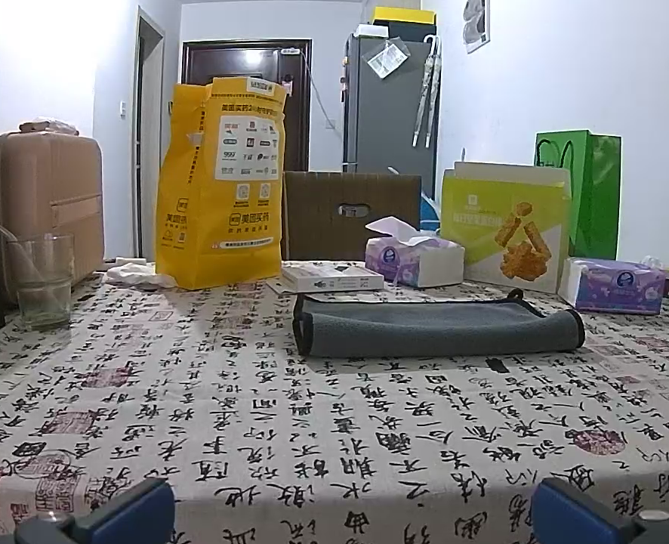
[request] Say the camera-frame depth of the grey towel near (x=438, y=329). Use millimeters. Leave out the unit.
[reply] 532
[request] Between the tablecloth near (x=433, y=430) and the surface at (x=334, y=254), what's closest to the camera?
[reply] tablecloth near (x=433, y=430)
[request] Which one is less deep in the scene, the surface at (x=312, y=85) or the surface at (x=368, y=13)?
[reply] surface at (x=368, y=13)
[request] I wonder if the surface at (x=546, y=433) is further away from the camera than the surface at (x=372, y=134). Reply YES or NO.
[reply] NO
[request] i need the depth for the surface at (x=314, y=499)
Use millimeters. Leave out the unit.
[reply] 291
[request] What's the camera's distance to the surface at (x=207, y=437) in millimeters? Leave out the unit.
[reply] 358
